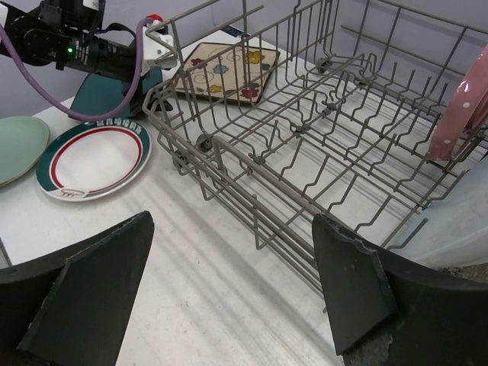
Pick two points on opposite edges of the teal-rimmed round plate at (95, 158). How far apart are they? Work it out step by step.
Physical span ≈ 19.7 cm
Opposite edges: (37, 178), (150, 141)
Apparent span = √((150 − 37)² + (178 − 141)²) = 119 px
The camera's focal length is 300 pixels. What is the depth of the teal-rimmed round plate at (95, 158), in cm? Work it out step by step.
Depth = focal length × physical span ÷ apparent span = 300 × 19.7 ÷ 119 = 49.7 cm
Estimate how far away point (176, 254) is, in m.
0.428
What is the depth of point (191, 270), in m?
0.411
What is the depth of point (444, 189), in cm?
44.0
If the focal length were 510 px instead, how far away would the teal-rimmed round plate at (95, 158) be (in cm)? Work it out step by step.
Depth = focal length × physical span ÷ apparent span = 510 × 19.7 ÷ 119 = 84.4 cm
